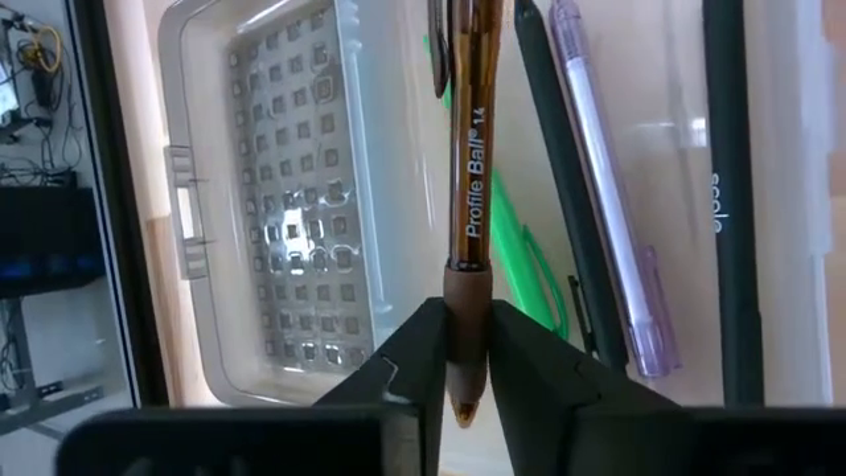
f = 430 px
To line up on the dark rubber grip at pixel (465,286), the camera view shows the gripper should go up.
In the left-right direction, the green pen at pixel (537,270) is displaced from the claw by 2.9 centimeters to the right.
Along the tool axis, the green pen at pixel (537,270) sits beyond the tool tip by 4.4 centimeters.
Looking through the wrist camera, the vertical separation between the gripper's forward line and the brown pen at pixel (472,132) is 4.6 centimeters up.
